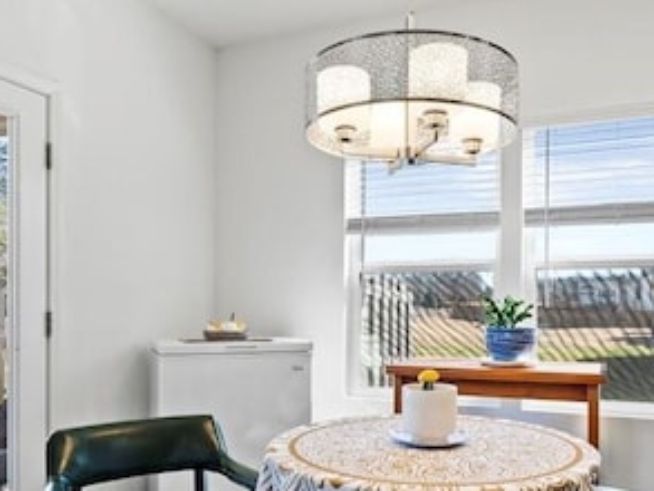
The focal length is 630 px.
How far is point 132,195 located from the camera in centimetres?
341

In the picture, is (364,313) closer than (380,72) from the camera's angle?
No

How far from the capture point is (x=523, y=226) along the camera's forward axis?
3176mm

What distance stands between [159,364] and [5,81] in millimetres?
1382

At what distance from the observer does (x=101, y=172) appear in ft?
10.6

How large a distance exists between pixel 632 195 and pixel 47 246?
273 cm

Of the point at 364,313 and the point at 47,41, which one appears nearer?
the point at 47,41

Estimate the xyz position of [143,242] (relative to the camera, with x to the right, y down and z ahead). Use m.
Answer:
(-0.96, 0.00, 3.46)

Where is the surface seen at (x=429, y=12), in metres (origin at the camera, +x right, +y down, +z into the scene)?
(0.57, -1.23, 3.53)

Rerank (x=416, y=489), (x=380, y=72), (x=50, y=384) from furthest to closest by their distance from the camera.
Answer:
1. (x=50, y=384)
2. (x=380, y=72)
3. (x=416, y=489)

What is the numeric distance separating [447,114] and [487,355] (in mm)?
1460

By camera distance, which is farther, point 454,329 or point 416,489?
point 454,329

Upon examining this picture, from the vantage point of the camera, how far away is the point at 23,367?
2.76 metres

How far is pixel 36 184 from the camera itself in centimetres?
291

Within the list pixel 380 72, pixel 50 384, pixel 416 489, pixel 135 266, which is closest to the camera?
pixel 416 489

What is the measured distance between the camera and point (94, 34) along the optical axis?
3267mm

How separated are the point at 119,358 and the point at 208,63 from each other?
74.5 inches

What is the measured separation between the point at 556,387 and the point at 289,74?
2.38 metres

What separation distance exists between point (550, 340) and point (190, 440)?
1.87m

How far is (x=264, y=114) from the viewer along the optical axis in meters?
3.92

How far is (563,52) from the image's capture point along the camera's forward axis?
3.16 m

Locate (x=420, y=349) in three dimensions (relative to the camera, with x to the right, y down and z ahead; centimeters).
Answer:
(53, 58, 337)

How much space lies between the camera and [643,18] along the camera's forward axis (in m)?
3.01
